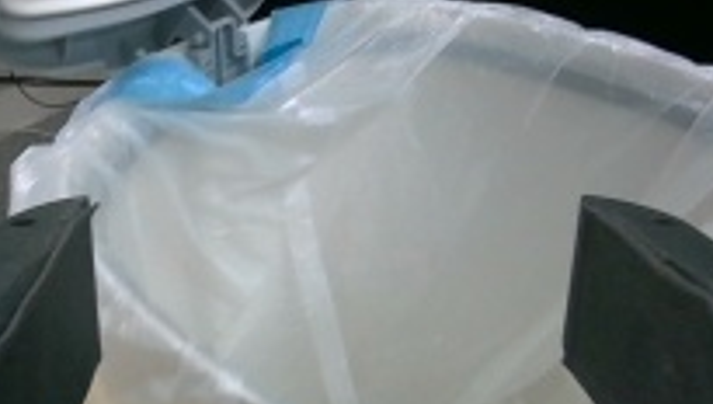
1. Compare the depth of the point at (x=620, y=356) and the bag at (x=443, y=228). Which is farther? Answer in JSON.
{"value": "bag at (x=443, y=228)"}
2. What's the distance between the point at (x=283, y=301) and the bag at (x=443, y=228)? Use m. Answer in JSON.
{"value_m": 0.067}
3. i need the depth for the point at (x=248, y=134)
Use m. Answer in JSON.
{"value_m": 0.236}
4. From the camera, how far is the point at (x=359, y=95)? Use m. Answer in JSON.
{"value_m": 0.266}
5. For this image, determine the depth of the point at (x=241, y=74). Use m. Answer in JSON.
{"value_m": 0.251}
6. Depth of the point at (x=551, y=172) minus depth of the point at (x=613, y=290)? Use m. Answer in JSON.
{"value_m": 0.184}
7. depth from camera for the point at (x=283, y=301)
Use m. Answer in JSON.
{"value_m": 0.271}
